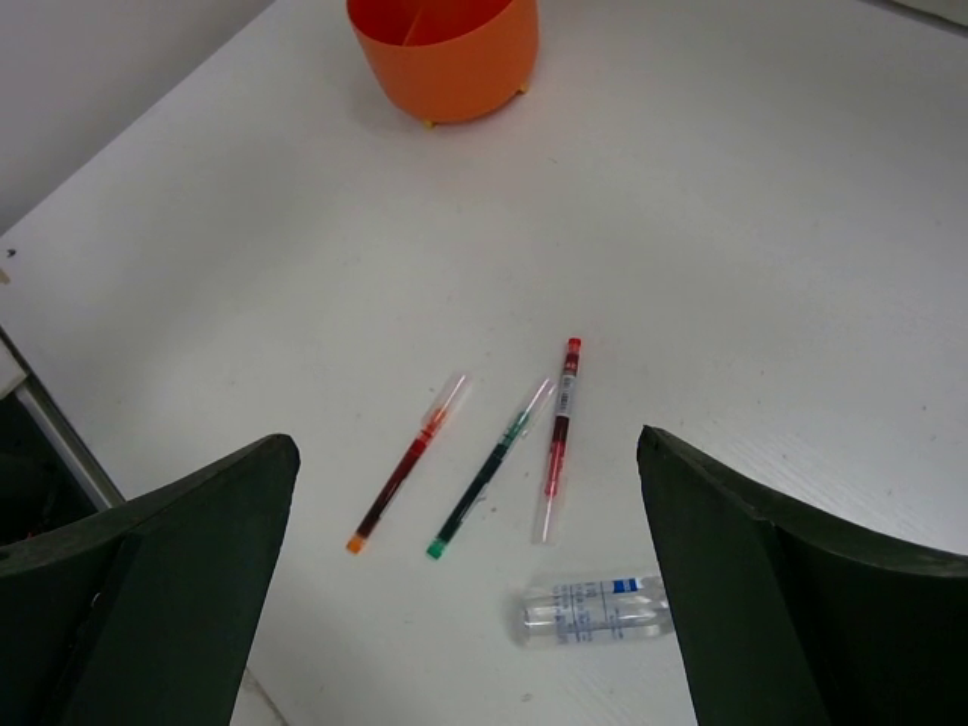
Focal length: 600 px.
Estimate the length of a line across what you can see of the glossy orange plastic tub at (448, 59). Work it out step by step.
True size ≈ 13.5 cm
Opposite edges: (369, 62), (534, 62)
Size in pixels = 534 − 369 = 165 px
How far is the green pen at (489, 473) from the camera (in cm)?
39.8
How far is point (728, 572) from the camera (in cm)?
9.4
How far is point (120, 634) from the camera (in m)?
0.079
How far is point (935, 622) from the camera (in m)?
0.051
